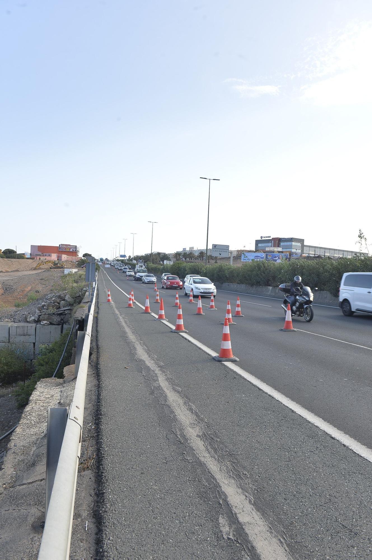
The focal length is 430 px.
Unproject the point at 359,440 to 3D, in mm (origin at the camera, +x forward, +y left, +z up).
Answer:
(4453, -1779, -1645)

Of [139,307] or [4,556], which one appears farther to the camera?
[139,307]

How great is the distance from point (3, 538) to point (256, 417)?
9.96ft

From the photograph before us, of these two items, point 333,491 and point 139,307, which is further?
point 139,307

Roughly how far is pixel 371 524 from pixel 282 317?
14.6m

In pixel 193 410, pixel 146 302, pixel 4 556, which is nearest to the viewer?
pixel 4 556

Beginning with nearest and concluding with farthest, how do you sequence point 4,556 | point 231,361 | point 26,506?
point 4,556, point 26,506, point 231,361

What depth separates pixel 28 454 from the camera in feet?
14.9

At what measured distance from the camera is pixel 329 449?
4.20 m

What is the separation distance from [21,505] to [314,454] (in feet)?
8.46

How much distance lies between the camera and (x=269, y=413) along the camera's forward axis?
5.24 metres

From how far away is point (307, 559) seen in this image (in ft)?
8.43

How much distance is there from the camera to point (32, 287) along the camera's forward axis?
55781 mm

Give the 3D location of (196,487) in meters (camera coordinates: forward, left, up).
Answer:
(3.41, -0.08, -1.63)

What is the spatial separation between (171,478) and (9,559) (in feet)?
4.43

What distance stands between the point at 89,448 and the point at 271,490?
5.96ft

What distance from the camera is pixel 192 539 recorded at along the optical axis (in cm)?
275

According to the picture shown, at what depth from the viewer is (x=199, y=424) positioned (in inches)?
190

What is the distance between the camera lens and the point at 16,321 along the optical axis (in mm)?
23953

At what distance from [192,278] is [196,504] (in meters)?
26.3

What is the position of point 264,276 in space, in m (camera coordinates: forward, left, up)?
(36.56, -6.65, 0.29)

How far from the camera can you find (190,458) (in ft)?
13.0

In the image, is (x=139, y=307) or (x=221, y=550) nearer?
(x=221, y=550)
